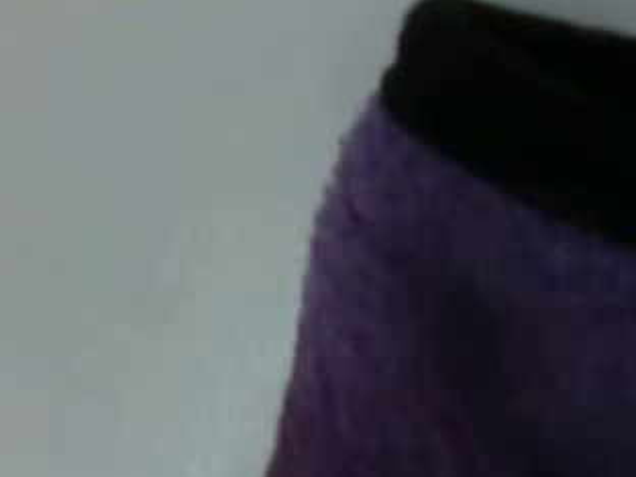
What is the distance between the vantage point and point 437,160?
0.382 ft

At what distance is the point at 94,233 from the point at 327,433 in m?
0.035

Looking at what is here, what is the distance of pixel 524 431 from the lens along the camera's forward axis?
11.6cm

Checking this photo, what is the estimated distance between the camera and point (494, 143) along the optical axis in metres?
0.116

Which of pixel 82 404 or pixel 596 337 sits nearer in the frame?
pixel 596 337

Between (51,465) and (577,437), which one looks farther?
(51,465)

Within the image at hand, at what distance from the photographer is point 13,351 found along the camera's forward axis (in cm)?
13.6

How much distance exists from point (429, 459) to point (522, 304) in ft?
0.056

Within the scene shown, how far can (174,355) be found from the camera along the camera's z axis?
134 millimetres

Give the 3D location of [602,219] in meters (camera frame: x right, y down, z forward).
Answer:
(0.026, -0.002, 0.113)

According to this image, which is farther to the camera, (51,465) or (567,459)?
(51,465)

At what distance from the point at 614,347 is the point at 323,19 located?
45 millimetres

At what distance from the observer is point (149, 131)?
0.436ft

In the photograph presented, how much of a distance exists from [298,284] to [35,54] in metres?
0.037

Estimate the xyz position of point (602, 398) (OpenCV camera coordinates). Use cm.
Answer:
(2.6, 1.5, 11.5)

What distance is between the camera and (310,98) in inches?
5.16

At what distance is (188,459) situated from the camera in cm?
13.5

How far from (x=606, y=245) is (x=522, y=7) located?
2.9 centimetres

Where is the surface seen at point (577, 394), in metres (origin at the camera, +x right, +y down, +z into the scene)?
(0.024, 0.015, 0.115)

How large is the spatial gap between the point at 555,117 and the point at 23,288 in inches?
2.35

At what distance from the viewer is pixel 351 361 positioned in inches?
4.63
